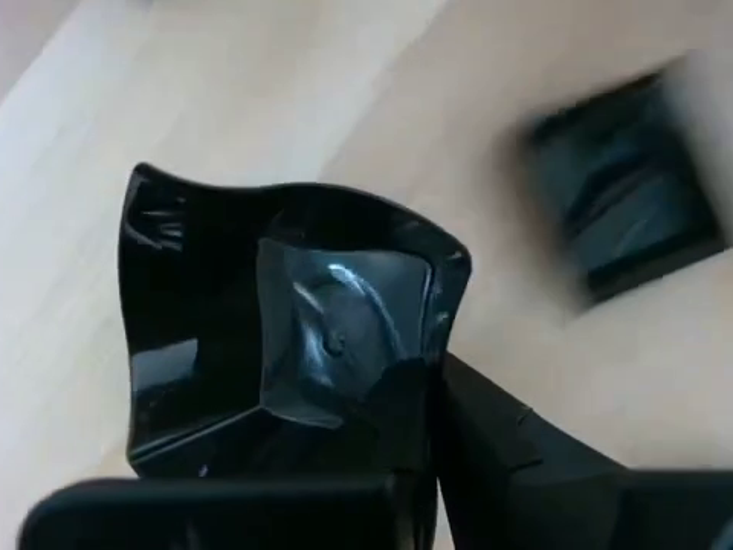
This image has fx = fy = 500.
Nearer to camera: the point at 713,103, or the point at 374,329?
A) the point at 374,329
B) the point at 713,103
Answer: A
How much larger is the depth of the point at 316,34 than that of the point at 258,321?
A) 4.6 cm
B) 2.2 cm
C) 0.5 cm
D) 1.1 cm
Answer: A
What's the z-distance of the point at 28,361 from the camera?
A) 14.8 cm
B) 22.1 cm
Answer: A
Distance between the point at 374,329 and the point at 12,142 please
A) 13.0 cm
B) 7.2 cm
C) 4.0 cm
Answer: A
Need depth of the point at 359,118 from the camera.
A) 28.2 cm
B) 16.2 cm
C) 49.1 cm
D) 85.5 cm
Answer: B
